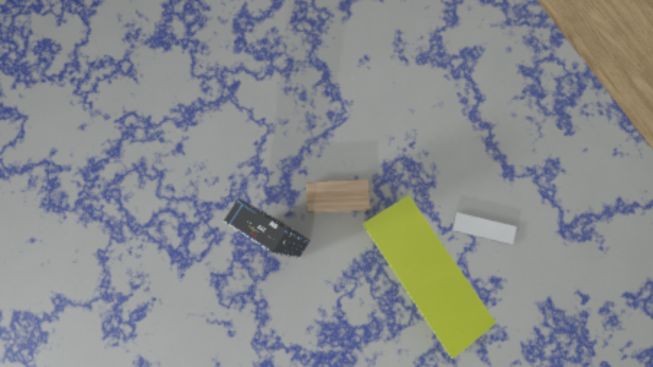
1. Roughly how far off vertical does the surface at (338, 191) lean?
90 deg
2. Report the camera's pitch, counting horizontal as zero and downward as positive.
81 deg
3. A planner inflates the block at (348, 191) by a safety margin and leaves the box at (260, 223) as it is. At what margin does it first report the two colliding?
2 centimeters
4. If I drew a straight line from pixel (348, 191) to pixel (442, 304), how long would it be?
15 centimeters
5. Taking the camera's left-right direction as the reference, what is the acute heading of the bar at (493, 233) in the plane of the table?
14 deg
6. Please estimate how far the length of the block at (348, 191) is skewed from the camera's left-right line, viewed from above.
2 deg
